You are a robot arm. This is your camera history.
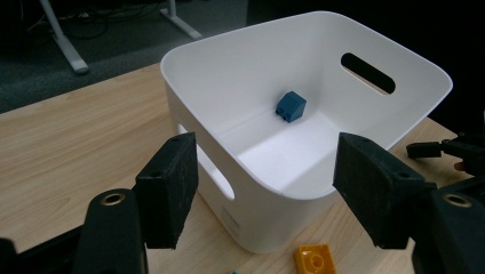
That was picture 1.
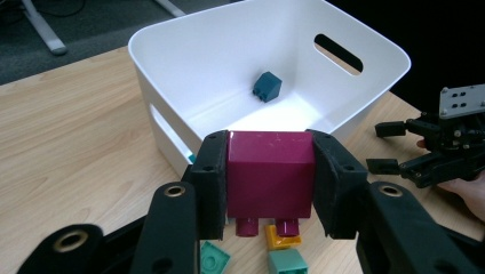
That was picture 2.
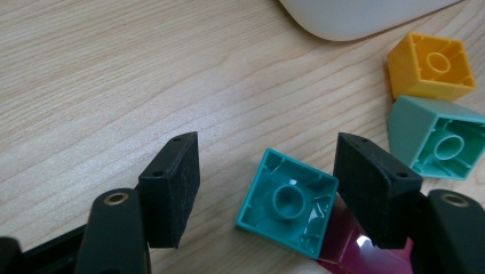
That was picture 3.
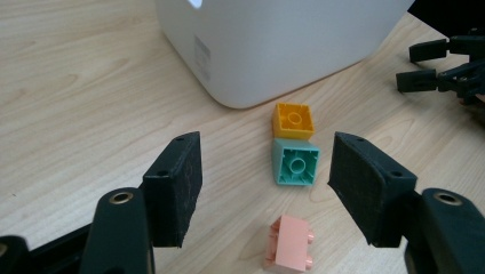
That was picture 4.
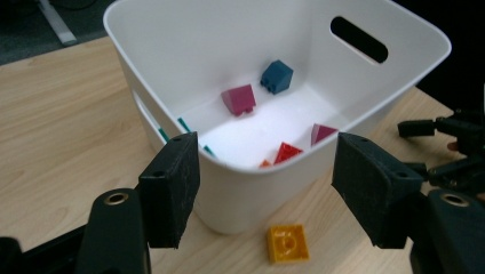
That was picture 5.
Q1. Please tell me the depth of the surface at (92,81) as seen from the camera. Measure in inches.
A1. 13.0 in.

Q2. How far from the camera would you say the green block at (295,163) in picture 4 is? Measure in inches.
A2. 8.3 in.

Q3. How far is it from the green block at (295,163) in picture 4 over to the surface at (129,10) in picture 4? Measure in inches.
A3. 10.7 in.

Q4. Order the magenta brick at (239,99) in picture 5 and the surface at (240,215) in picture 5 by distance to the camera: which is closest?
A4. The surface at (240,215) in picture 5.

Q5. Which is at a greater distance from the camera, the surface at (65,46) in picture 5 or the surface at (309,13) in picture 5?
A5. The surface at (65,46) in picture 5.

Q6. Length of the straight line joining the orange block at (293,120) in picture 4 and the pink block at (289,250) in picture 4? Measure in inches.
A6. 4.6 in.

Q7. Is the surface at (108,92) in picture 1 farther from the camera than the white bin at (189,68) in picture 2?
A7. Yes.

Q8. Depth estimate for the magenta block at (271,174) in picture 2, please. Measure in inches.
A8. 3.5 in.

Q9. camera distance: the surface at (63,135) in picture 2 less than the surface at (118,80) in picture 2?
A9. Yes.

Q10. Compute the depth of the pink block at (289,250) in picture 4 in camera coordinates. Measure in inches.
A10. 6.1 in.

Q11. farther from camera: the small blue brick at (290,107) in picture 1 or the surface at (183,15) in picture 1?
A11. The surface at (183,15) in picture 1.

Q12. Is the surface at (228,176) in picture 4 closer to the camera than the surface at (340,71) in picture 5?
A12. Yes.

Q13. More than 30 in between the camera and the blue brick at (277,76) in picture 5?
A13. No.

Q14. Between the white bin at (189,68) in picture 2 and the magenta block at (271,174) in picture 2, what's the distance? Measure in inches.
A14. 9.4 in.

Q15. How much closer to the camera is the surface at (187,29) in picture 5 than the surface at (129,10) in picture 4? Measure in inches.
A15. 2.4 in.

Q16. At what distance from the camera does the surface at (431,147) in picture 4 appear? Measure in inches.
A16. 10.5 in.

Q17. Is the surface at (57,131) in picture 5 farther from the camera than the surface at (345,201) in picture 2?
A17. Yes.

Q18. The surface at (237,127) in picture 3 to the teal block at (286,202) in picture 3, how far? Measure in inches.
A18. 2.0 in.

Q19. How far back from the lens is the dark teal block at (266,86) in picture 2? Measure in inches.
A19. 15.2 in.

